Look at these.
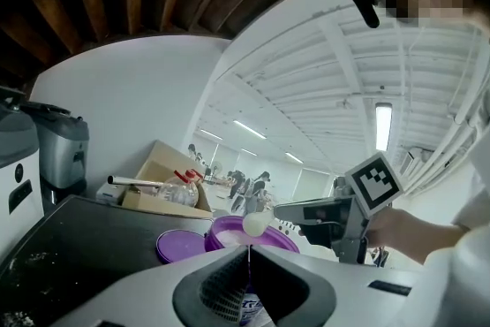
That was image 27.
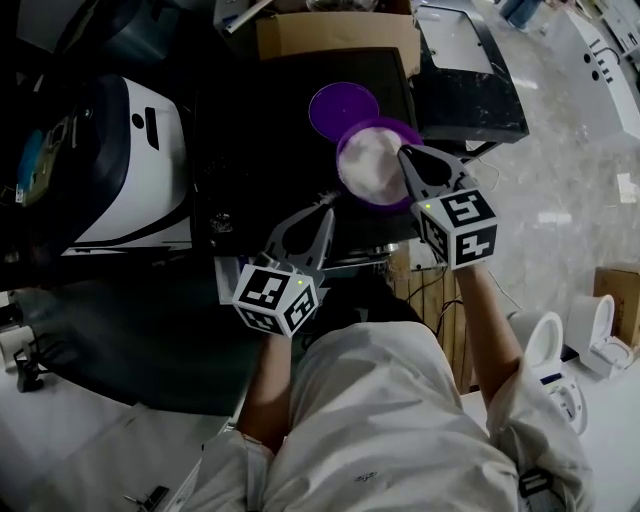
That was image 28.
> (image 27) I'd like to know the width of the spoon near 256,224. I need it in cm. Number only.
5.4
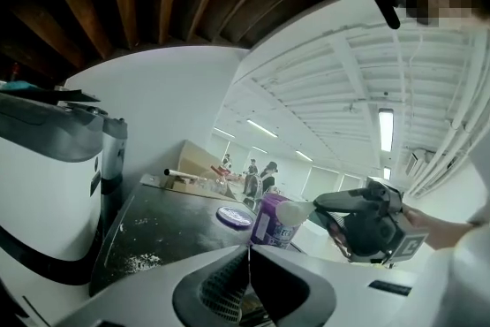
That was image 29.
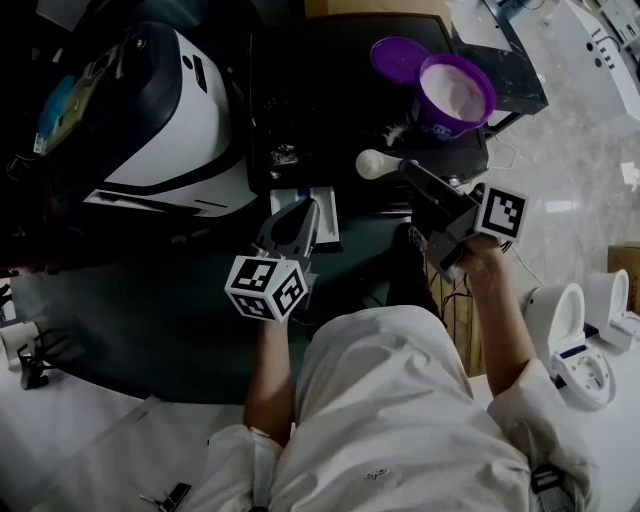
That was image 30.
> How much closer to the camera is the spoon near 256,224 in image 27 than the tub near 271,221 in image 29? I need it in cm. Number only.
13.4
